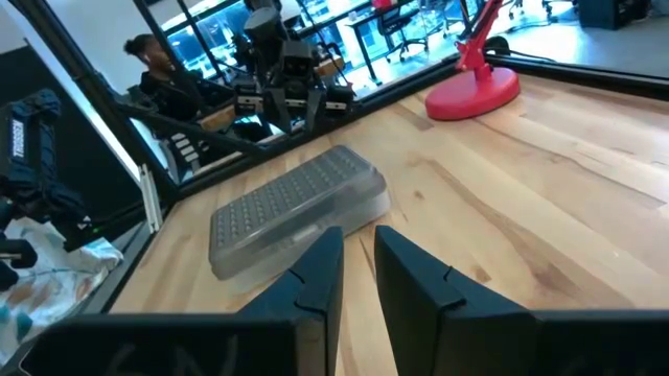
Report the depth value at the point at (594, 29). Close to 307.8 cm.
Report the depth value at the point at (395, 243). Close to 9.1 cm.
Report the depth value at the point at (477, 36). Close to 53.3 cm.
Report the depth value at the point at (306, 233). Close to 38.3 cm.
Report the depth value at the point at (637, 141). Close to 33.3 cm.
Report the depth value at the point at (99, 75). Close to 68.3 cm.
